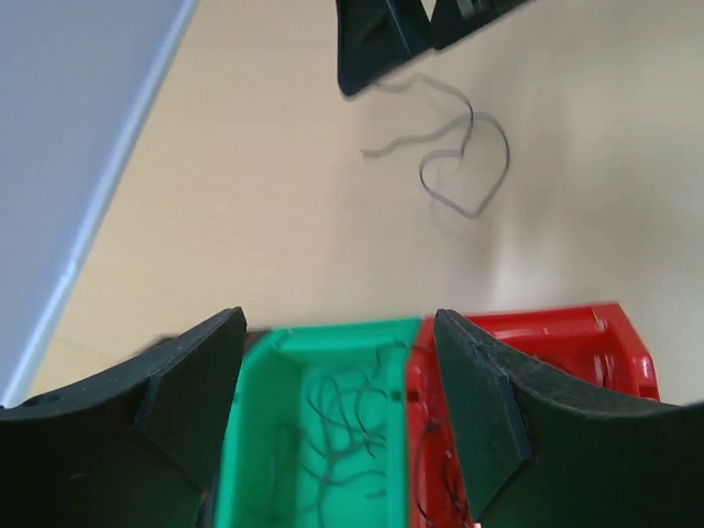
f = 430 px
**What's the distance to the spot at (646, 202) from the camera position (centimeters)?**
29.6 centimeters

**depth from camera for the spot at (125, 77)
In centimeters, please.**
55.8 centimeters

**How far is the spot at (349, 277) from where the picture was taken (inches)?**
14.4 inches

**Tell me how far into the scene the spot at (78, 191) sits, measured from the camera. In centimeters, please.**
52.7 centimeters

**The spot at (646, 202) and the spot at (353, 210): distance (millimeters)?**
223 millimeters

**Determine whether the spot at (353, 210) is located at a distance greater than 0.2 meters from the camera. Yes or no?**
Yes

